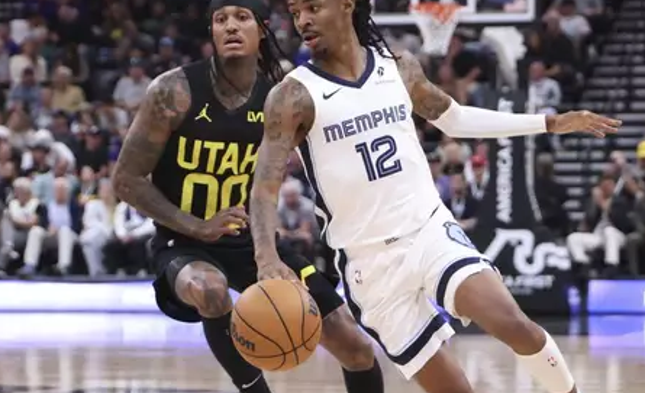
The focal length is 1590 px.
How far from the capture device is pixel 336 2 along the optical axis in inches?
222

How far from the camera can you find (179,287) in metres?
6.04

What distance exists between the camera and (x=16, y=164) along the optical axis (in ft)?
57.4

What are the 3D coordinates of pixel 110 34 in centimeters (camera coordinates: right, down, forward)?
(-268, -206, 2021)

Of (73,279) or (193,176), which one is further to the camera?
(73,279)

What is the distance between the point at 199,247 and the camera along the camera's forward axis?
20.5ft

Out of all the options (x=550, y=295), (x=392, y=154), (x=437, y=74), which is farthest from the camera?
(x=437, y=74)

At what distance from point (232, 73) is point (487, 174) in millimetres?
8163

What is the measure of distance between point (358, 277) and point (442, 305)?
332mm

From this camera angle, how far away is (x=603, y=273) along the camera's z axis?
15.1 meters

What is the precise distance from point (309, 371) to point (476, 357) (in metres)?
1.37

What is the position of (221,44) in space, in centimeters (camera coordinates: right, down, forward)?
(-39, -59, 617)

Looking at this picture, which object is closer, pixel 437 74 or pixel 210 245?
pixel 210 245

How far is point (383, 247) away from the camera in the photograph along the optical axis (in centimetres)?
557

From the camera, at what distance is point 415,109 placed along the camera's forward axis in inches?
233

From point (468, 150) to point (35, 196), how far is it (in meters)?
4.69

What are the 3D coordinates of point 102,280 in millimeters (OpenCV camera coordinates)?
(-2193, 837, 15826)

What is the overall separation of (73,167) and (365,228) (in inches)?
476

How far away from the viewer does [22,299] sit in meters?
16.0

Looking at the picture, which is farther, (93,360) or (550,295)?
(550,295)

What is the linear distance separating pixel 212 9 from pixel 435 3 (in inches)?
335

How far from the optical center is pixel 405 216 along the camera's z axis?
18.3 ft

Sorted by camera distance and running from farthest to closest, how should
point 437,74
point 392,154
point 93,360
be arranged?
1. point 437,74
2. point 93,360
3. point 392,154
